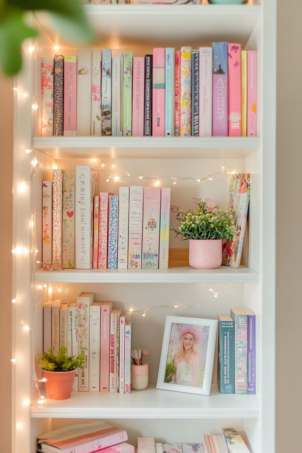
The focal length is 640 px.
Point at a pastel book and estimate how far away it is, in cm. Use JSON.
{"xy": [84, 336], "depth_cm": 155.2}
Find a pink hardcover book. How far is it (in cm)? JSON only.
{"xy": [105, 345], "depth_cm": 154.8}
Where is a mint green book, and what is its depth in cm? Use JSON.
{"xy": [127, 94], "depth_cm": 148.9}
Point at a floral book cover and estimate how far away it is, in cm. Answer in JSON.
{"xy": [240, 218], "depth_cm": 154.5}
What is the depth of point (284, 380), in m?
1.668
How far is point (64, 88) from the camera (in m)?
1.503
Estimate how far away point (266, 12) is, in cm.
141.8
